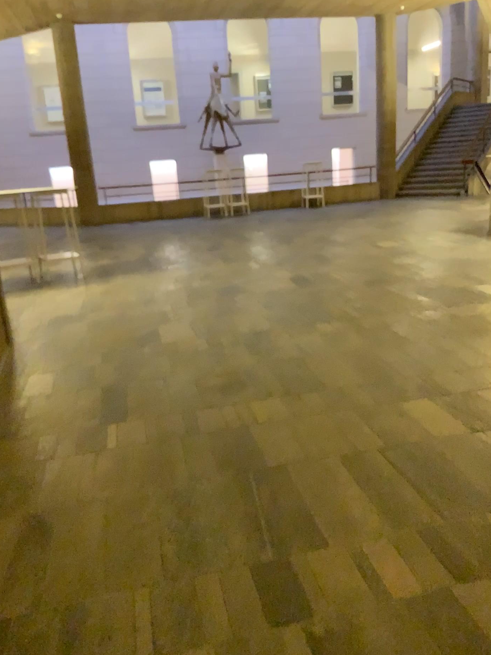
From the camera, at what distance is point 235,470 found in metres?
2.66

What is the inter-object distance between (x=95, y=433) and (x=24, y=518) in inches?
29.5

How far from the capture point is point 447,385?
3446 millimetres

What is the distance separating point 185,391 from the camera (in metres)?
3.61

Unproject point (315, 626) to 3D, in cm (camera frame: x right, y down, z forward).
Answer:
(21, 92, 176)

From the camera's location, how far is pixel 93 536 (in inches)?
88.9

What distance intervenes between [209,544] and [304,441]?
2.87ft

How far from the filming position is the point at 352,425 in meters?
3.02

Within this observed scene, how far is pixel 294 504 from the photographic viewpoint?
93.5 inches

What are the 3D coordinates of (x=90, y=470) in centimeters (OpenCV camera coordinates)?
(-74, 69, 275)

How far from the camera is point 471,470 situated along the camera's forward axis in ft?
8.31

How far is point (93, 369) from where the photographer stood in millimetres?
4108

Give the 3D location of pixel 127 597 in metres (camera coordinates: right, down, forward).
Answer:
(-0.40, 0.91, 1.93)

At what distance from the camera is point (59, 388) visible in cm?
381

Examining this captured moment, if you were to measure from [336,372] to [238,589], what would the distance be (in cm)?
202

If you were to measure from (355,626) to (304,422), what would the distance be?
139 centimetres

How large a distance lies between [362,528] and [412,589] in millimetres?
342

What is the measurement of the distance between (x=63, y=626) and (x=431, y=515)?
54.4 inches
